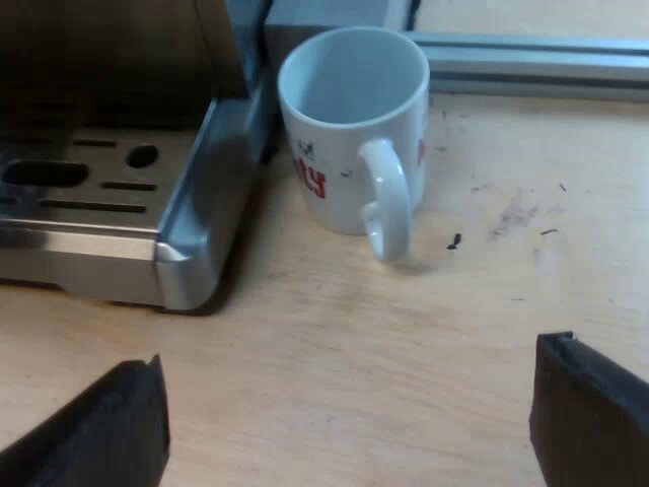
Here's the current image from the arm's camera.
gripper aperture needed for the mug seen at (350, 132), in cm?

Around 7.8 cm, I'd say.

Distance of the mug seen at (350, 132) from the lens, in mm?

I'd estimate 317 mm.

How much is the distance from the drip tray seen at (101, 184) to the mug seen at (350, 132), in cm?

~15.3 cm

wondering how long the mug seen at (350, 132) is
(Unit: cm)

12.2 cm, roughly.

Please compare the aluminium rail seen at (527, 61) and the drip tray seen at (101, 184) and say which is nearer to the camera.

The drip tray, by the look of it.

